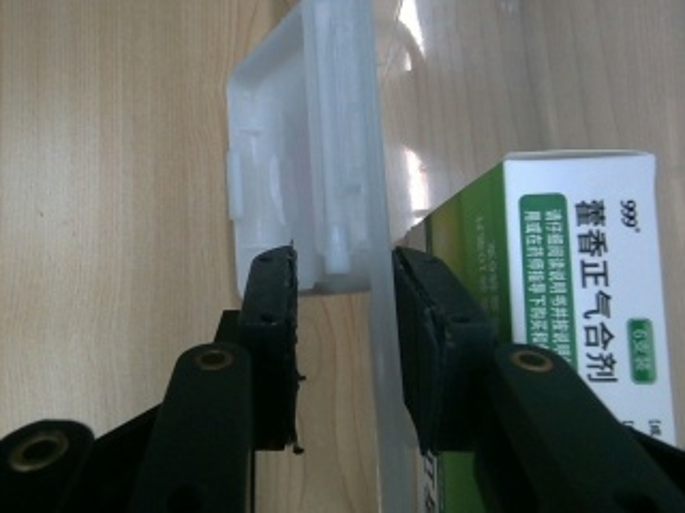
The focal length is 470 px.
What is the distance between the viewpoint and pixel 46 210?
17.8 centimetres

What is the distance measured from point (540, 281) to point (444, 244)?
27 mm

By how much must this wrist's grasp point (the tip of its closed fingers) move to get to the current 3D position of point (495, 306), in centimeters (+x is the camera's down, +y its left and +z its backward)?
(0.3, -2.8, 2.6)

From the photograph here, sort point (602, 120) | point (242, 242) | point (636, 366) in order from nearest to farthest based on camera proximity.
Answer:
point (636, 366)
point (242, 242)
point (602, 120)

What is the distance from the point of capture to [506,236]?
0.092 meters

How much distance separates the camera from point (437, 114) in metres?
0.190

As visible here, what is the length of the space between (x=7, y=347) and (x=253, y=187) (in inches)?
4.65

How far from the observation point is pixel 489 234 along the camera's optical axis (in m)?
0.100

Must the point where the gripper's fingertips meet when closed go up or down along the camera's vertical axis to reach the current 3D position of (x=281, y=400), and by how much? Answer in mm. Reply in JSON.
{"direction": "down", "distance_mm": 17}

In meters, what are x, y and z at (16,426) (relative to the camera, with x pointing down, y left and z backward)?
(0.066, 0.127, -0.169)

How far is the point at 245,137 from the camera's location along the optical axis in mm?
157

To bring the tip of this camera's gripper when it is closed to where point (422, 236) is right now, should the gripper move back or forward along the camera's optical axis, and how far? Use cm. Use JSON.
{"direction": "forward", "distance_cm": 4.0}

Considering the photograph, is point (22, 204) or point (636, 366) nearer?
point (636, 366)

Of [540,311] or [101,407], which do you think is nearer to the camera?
[540,311]

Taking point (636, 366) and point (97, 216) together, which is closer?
point (636, 366)

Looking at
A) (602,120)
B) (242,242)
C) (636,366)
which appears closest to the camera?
(636,366)

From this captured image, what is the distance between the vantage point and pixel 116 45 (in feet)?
0.610

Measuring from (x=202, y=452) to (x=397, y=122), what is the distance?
0.162 m

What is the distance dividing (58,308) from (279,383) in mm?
142

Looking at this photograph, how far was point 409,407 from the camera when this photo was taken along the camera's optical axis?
8.7cm

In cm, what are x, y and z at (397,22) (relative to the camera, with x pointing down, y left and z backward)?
(-9.7, -2.2, -19.4)

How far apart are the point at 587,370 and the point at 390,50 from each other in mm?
150

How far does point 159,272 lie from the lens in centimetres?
17.8

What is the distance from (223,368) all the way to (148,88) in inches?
6.26

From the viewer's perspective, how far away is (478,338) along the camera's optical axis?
0.072 m

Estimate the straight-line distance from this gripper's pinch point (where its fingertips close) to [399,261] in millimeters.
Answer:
20

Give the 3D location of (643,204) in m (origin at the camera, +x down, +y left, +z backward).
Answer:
(-0.010, -0.055, -0.091)
